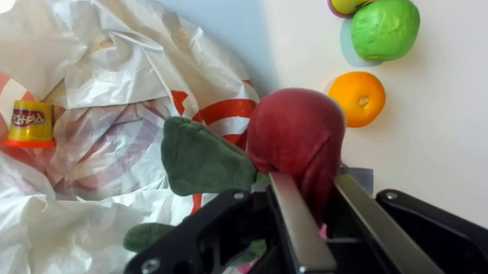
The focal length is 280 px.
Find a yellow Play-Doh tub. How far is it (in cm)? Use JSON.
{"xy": [30, 123], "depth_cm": 34.0}
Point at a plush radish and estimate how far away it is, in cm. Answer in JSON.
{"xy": [297, 129], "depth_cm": 12.7}
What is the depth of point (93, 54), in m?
0.339
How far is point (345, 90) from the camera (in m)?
0.374
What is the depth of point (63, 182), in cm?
38.2
